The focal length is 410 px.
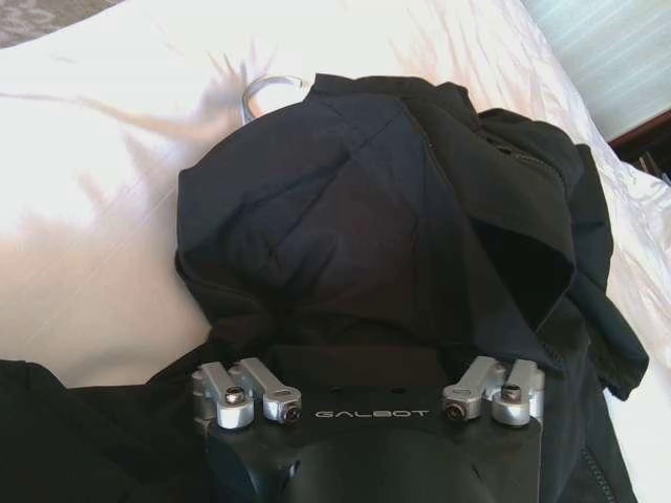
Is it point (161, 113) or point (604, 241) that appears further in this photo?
point (604, 241)

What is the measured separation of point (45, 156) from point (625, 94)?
3.71m

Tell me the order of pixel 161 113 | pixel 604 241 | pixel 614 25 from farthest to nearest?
pixel 614 25 > pixel 604 241 > pixel 161 113

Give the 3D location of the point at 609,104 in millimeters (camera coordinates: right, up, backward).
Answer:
(2001, 1123, -3008)

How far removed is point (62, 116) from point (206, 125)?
0.223ft

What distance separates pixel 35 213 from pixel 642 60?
364.9 cm

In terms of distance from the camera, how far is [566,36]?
2.79 meters

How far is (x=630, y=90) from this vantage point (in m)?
2.91

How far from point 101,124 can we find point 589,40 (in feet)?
11.35

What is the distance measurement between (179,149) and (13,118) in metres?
0.07

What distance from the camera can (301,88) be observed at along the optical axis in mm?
296

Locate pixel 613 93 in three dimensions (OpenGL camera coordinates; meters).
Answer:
(1.999, 1.180, -2.959)

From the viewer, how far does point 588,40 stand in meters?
2.77

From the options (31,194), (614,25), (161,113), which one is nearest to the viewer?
(31,194)

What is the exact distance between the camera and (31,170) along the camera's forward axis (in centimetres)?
16.0

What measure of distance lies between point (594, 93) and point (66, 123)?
363.2 cm

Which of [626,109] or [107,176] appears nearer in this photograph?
[107,176]

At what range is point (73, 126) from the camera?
181 mm

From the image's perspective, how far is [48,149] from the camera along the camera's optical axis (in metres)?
0.17

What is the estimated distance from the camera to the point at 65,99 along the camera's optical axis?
0.617 ft

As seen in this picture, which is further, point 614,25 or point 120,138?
point 614,25

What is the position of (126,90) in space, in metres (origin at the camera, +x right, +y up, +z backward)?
(-0.107, 0.084, -0.207)

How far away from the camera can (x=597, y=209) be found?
1.347 ft
